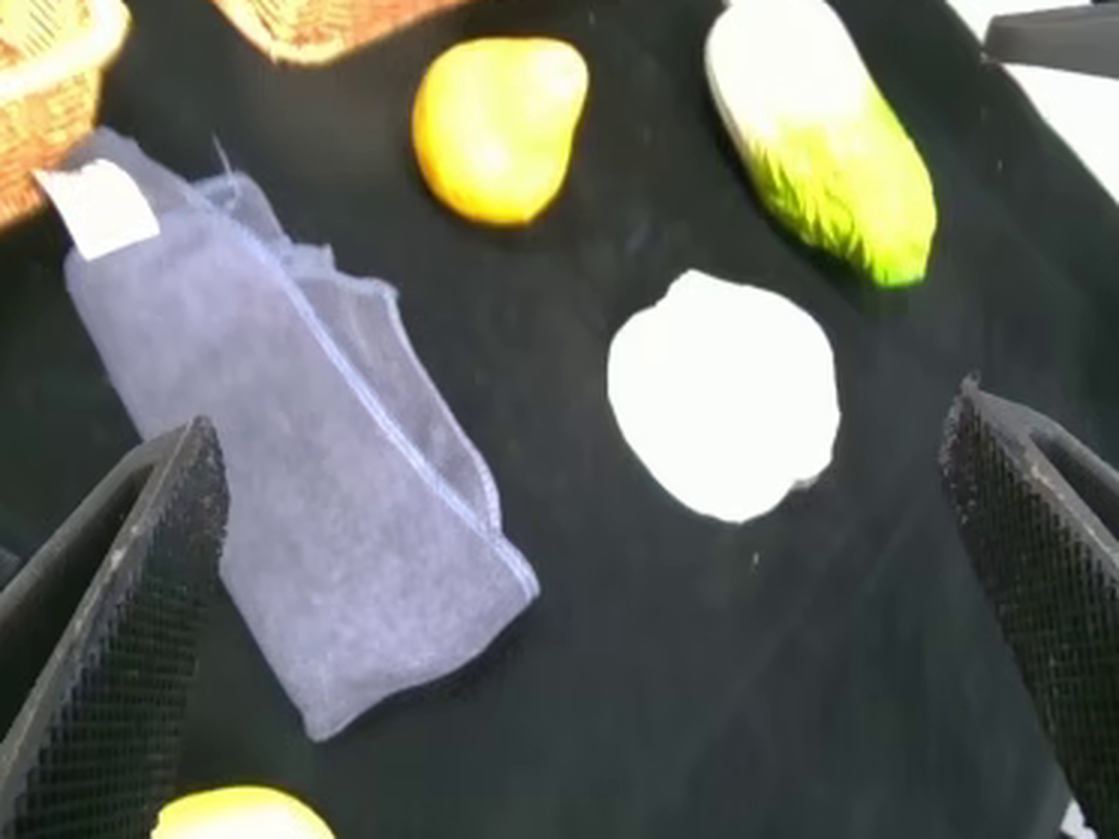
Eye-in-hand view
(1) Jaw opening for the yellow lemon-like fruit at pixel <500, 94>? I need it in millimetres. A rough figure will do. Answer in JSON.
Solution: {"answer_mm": 64}
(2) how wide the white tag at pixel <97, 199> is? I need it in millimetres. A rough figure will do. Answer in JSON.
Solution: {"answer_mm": 25}
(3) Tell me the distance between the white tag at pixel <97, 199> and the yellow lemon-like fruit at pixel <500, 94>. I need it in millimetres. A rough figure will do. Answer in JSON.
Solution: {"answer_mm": 161}
